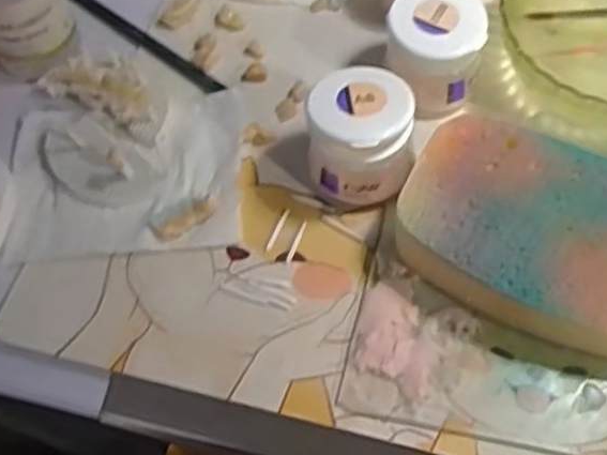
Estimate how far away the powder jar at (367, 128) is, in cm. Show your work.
Endpoints: (357, 66), (357, 208)
Physical size ≈ 7.1 cm
Apparent size = 208 - 66 = 142 px
Focal length ≈ 730 px
Depth = focal length × physical size / apparent size = 730 × 7.1 / 142 = 36.5 cm
